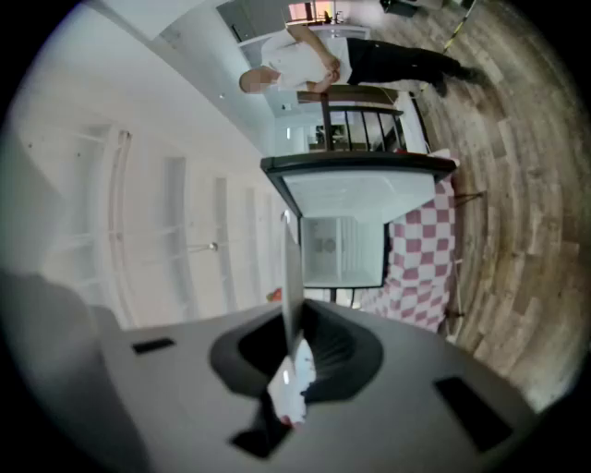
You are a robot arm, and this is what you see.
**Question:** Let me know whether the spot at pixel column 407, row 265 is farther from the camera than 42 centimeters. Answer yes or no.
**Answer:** Yes.

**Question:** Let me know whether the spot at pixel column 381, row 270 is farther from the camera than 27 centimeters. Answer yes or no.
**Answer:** Yes.

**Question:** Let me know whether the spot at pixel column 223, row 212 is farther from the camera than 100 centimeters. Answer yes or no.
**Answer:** Yes.

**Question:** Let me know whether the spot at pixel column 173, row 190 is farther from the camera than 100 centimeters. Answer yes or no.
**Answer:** Yes.

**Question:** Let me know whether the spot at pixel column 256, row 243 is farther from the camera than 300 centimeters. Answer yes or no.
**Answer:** Yes.

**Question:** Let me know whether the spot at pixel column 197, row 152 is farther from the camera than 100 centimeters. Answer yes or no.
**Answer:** Yes.

